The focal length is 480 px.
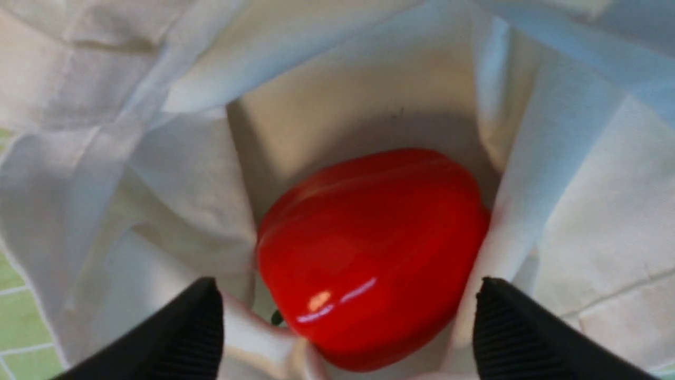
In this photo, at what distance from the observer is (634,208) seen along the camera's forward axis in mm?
165

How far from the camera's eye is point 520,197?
0.154 metres

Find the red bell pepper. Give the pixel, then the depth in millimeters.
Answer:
[368, 254], 148 millimeters

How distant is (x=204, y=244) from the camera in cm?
17.8

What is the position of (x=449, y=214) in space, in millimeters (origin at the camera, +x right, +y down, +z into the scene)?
(35, 6, 153)

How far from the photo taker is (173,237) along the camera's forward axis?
0.174m

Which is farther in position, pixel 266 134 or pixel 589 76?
pixel 266 134

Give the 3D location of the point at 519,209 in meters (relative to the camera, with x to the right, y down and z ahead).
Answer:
(0.058, 0.004, 0.155)

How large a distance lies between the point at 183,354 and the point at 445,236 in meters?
0.089

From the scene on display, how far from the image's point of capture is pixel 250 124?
7.76 inches

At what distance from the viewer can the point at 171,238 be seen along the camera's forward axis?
0.174 m

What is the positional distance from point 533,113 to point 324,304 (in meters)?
0.090

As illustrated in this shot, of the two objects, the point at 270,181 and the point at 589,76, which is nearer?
the point at 589,76

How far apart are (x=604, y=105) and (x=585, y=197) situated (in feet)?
0.125

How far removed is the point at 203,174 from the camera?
0.578ft

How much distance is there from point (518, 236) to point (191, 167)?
116mm

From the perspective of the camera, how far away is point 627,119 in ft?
0.522
